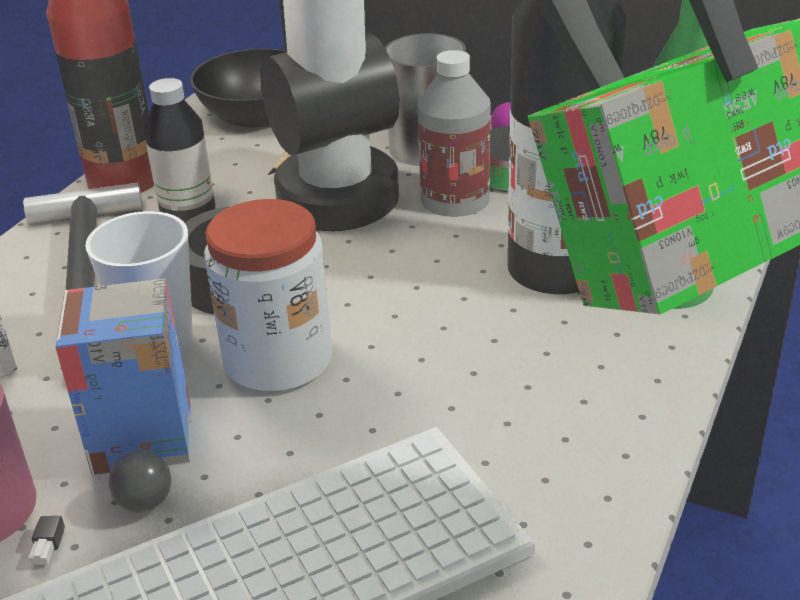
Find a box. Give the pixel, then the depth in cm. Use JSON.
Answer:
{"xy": [124, 372], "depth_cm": 76.0}

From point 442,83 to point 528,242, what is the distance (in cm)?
17.9

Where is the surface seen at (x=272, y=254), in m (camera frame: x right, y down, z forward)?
(-0.092, -0.033, 0.802)

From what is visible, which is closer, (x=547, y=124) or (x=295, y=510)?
(x=547, y=124)

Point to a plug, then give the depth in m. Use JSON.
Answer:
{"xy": [46, 539], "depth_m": 0.746}

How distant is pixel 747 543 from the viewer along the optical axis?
1.596 m

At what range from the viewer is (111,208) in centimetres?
109.5

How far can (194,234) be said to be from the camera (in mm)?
990

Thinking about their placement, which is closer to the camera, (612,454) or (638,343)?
(612,454)

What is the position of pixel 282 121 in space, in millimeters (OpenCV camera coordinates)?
(-109, -165, 1031)

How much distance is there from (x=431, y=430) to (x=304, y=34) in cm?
37.8

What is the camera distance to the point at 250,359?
0.853 meters

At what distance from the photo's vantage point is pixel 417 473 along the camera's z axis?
2.537ft

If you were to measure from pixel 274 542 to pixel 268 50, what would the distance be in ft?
2.384

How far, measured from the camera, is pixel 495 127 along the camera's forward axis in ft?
3.877

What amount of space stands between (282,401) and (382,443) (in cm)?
9.3

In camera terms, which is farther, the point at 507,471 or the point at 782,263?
the point at 782,263

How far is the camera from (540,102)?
2.846 feet

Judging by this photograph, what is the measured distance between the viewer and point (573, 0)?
635 millimetres
